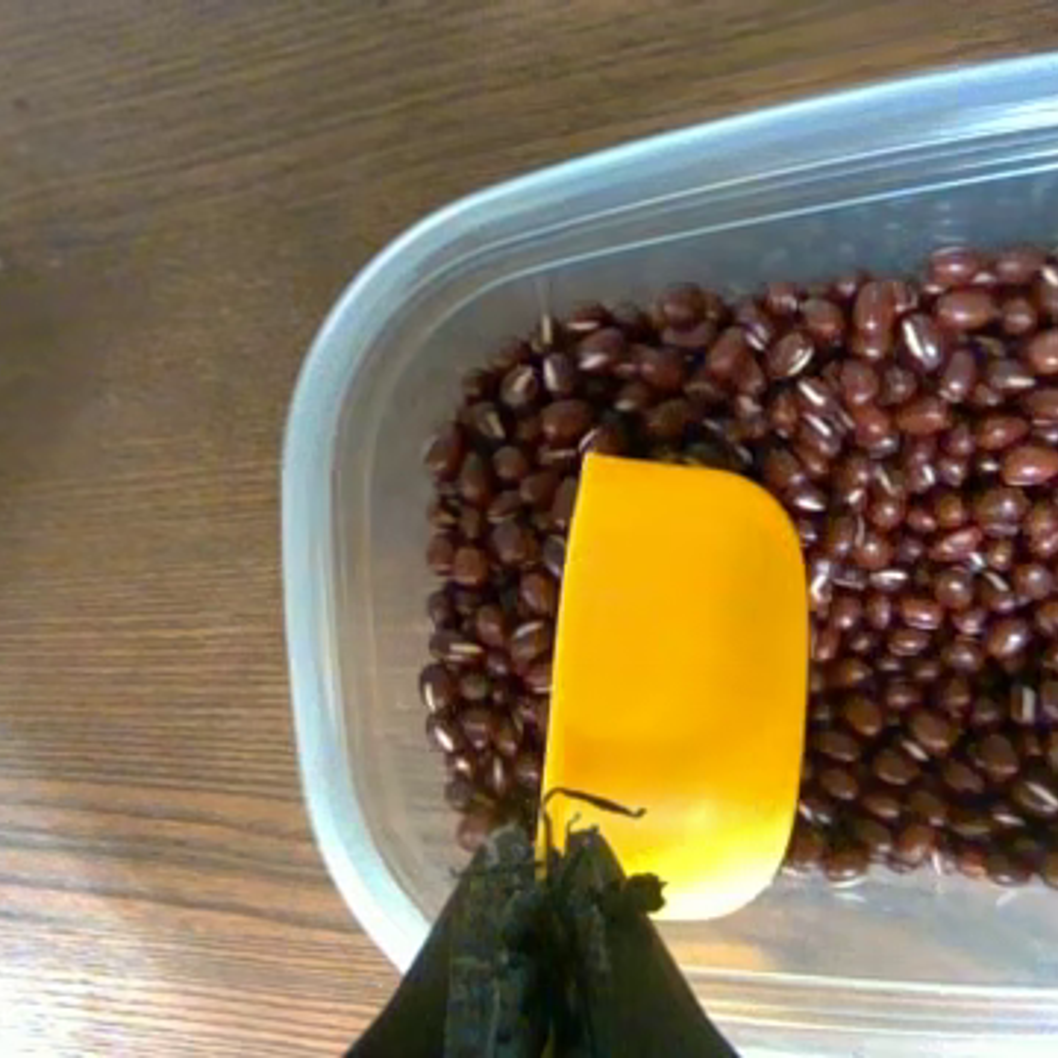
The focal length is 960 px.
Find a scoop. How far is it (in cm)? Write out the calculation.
Location: (677, 662)
Edges: (555, 679), (803, 702)
Span in pixels = √((803 - 555)² + (702 - 679)²) = 249 px
Real span ≈ 3.4 cm
Depth = focal length × real span / span in pixels = 960 × 3.4 / 249 = 13.1 cm
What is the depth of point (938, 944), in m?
0.177
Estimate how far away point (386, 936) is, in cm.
12.9
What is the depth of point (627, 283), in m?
0.142
